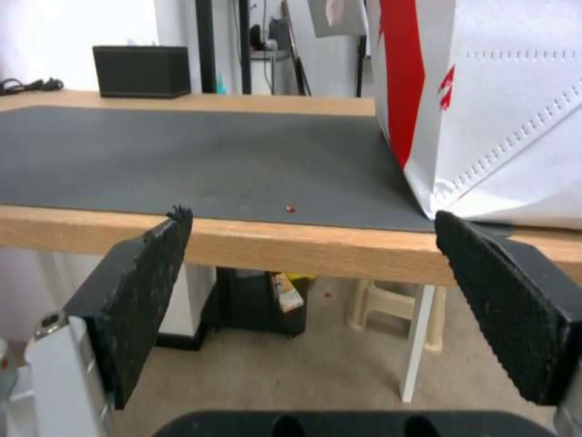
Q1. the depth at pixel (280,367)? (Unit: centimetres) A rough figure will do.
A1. 115cm

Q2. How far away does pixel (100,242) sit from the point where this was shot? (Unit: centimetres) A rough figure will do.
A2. 26cm

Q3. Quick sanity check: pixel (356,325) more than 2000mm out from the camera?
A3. no

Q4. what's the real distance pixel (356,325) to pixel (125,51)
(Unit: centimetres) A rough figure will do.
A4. 114cm

